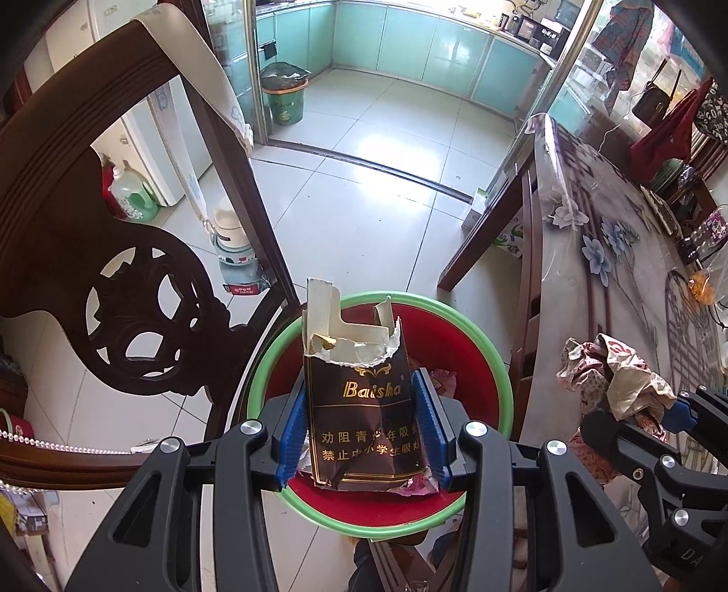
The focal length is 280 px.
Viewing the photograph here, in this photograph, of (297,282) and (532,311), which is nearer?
(532,311)

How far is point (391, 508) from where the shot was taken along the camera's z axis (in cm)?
23.4

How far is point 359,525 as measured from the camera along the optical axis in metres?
0.195

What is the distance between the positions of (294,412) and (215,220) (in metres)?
0.361

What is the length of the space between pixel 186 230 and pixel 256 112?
0.723 metres

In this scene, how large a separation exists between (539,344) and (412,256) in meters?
0.902

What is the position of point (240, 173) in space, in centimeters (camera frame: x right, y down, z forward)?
(-13.3, -14.2, 25.4)

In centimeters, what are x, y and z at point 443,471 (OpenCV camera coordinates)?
(2.2, 4.5, 6.6)

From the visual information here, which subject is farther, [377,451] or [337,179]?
[337,179]

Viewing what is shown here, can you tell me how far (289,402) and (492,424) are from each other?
0.228 m

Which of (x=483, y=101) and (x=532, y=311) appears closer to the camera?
(x=532, y=311)

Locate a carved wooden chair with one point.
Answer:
[114, 291]

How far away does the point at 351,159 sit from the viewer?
1291 mm

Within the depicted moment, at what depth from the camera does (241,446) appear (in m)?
0.066

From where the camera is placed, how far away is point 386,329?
118 mm

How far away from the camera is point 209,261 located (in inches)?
39.52

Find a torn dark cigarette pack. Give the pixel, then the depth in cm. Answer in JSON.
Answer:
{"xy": [364, 410], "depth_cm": 10.1}

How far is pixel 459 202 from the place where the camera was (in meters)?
1.247

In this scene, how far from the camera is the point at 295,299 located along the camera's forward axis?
0.507 metres
